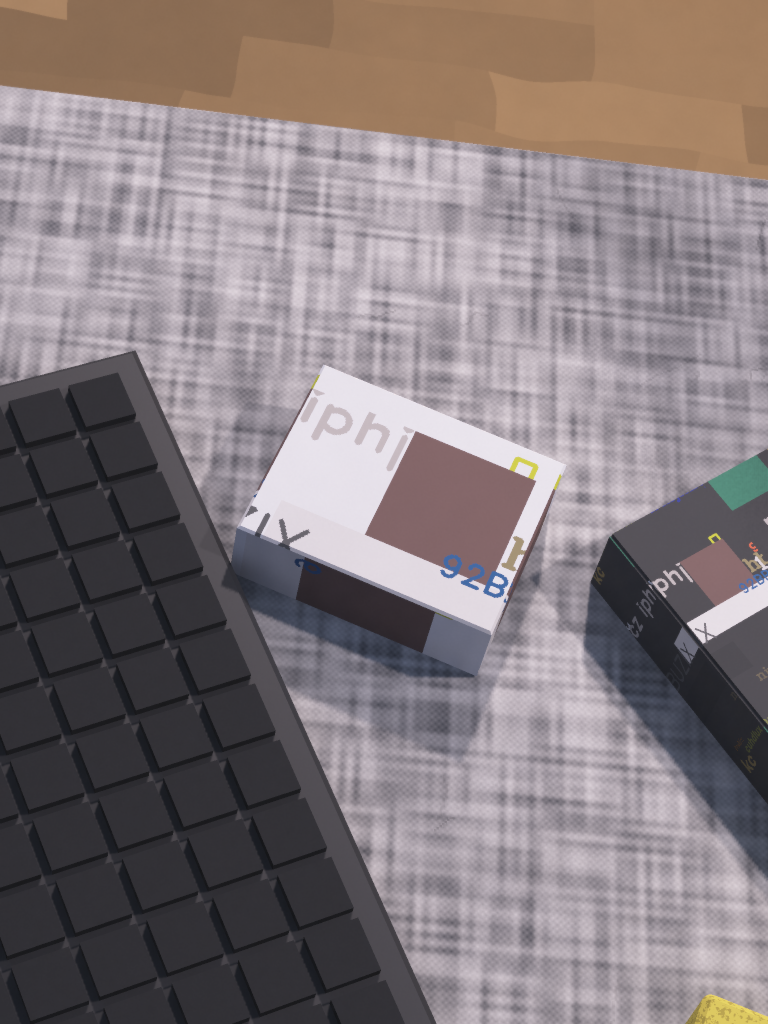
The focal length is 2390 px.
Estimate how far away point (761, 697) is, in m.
0.692
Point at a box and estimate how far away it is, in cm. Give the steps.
Pixel: (396, 519)
Edges: (270, 464), (522, 571)
Span in the image = sqrt((522 - 270)^2 + (571 - 464)^2) = 274 px
Real span ≈ 8.1 cm
Depth = focal length * real span / span in the image = 2390 * 8.1 / 274 = 70.7 cm
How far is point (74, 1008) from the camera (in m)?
0.628
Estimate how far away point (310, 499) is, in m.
0.708
